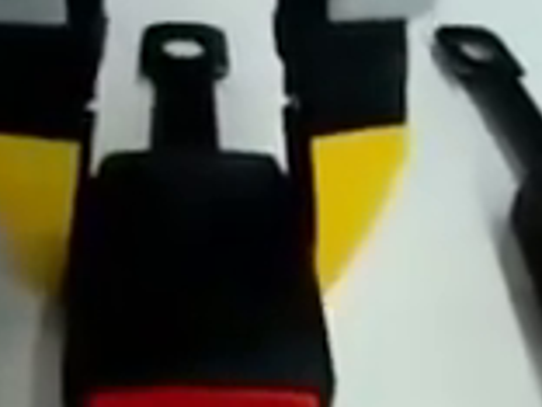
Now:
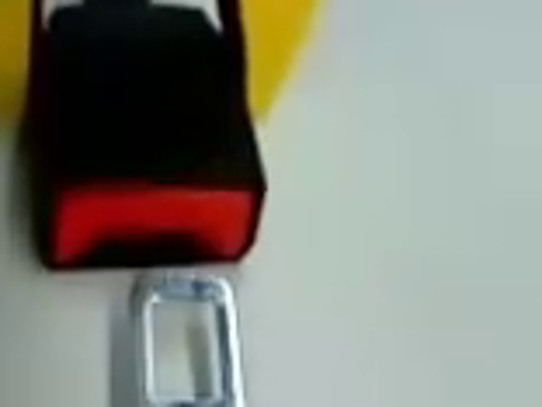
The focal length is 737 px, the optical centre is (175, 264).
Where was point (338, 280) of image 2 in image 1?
out of view
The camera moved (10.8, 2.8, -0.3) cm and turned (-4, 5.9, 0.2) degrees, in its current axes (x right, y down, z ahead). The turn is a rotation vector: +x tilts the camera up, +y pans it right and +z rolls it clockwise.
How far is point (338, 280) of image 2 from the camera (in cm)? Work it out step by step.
Same point in image 1: out of view, so can't triangulate
Estimated depth: about 17.5 cm
